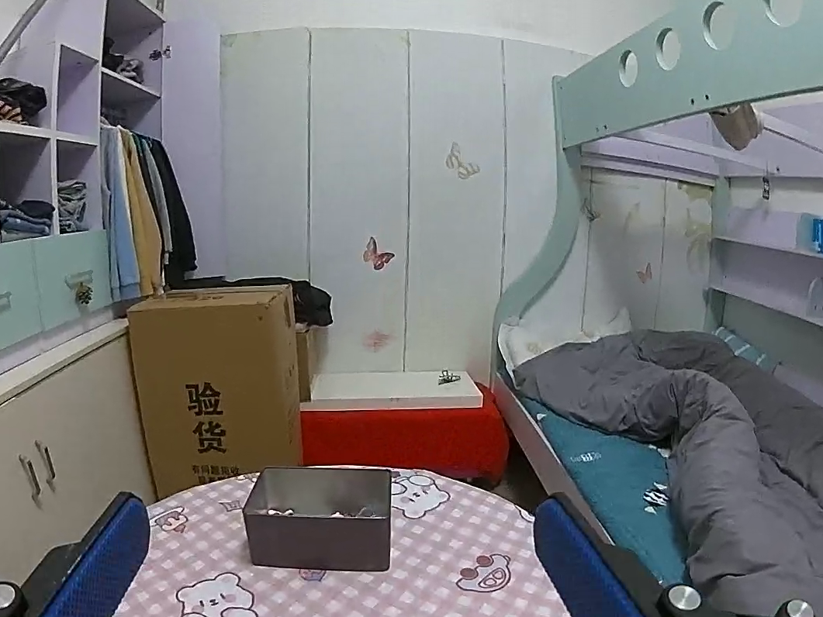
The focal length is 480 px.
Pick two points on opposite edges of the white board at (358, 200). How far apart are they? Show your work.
True size: about 38.7 cm
Opposite edges: (309, 200), (407, 200)
Apparent size = 407 - 309 = 98 px
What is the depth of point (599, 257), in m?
1.810
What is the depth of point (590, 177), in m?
1.712
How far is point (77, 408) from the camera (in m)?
1.057
